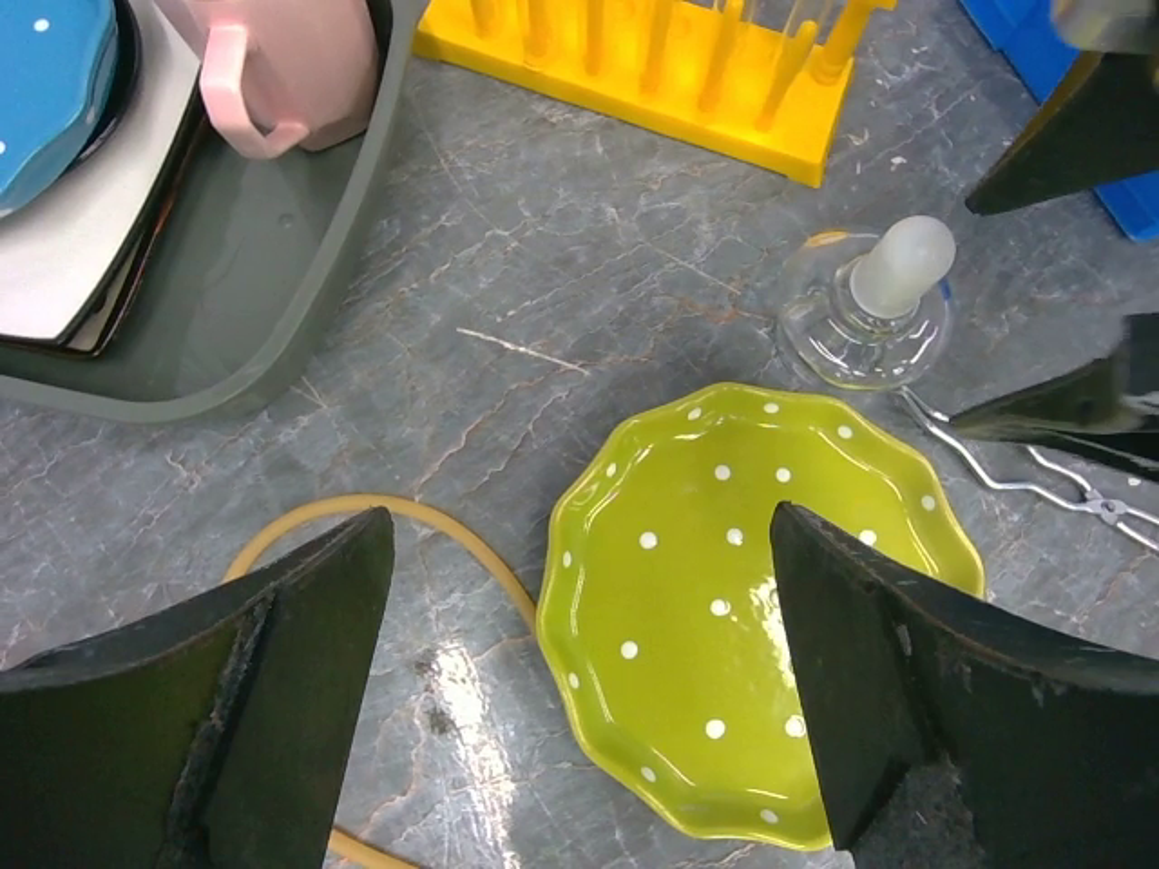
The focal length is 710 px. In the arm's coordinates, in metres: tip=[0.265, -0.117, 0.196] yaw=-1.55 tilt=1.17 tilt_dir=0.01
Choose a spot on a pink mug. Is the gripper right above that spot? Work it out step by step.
Pink mug: at (287, 64)
Spot straight below the gripper: (579, 589)
Offset right in the picture ≈ -0.125 m
Offset up in the picture ≈ 0.215 m
Picture right, in the arm's axes = (cos(yaw), sin(yaw)) = (cos(-1.55), sin(-1.55)) = (0.021, -1.000)
Picture up, in the arm's axes = (-sin(yaw), cos(yaw)) = (1.000, 0.021)
Move = offset right × picture right + offset up × picture up = -0.125 × (0.021, -1.000) + 0.215 × (1.000, 0.021) = (0.212, 0.130) m
New position = tip + move = (0.265, -0.117) + (0.212, 0.130) = (0.477, 0.013) m
Distance to move = √(0.212² + 0.130²) = 0.249 m
Lined up (within 0.02 m)? 0.249 ≥ 0.02, so no
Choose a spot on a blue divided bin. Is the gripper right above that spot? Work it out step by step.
Blue divided bin: at (1024, 44)
Spot straight below the gripper: (579, 589)
Offset right in the picture ≈ 0.244 m
Offset up in the picture ≈ 0.291 m
Picture right, in the arm's axes = (cos(yaw), sin(yaw)) = (cos(-1.55), sin(-1.55)) = (0.021, -1.000)
Picture up, in the arm's axes = (-sin(yaw), cos(yaw)) = (1.000, 0.021)
Move = offset right × picture right + offset up × picture up = 0.244 × (0.021, -1.000) + 0.291 × (1.000, 0.021) = (0.296, -0.238) m
New position = tip + move = (0.265, -0.117) + (0.296, -0.238) = (0.561, -0.355) m
Distance to move = √(0.296² + (-0.238)²) = 0.380 m
Lined up (within 0.02 m)? 0.380 ≥ 0.02, so no
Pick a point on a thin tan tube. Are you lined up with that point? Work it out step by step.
Thin tan tube: at (344, 842)
Spot straight below the gripper: (579, 589)
Offset right in the picture ≈ -0.099 m
Offset up in the picture ≈ -0.104 m
Picture right, in the arm's axes = (cos(yaw), sin(yaw)) = (cos(-1.55), sin(-1.55)) = (0.021, -1.000)
Picture up, in the arm's axes = (-sin(yaw), cos(yaw)) = (1.000, 0.021)
Move = offset right × picture right + offset up × picture up = -0.099 × (0.021, -1.000) + (-0.104) × (1.000, 0.021) = (-0.106, 0.097) m
New position = tip + move = (0.265, -0.117) + (-0.106, 0.097) = (0.159, -0.020) m
Distance to move = √((-0.106)² + 0.097²) = 0.144 m
Lined up (within 0.02 m)? 0.144 ≥ 0.02, so no
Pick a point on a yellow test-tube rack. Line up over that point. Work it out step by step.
Yellow test-tube rack: at (694, 73)
Spot straight below the gripper: (579, 589)
Offset right in the picture ≈ 0.062 m
Offset up in the picture ≈ 0.269 m
Picture right, in the arm's axes = (cos(yaw), sin(yaw)) = (cos(-1.55), sin(-1.55)) = (0.021, -1.000)
Picture up, in the arm's axes = (-sin(yaw), cos(yaw)) = (1.000, 0.021)
Move = offset right × picture right + offset up × picture up = 0.062 × (0.021, -1.000) + 0.269 × (1.000, 0.021) = (0.270, -0.056) m
New position = tip + move = (0.265, -0.117) + (0.270, -0.056) = (0.535, -0.173) m
Distance to move = √(0.270² + (-0.056)²) = 0.276 m
Lined up before the move (within 0.02 m)? 0.276 ≥ 0.02, so no
